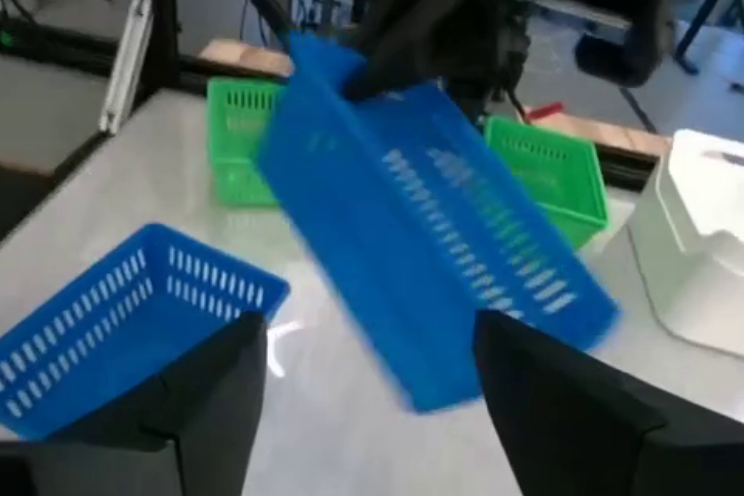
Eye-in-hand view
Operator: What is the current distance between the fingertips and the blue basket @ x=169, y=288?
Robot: Around 28.8 centimetres, I'd say.
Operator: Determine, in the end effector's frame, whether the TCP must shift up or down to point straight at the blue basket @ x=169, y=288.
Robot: You'd move down.
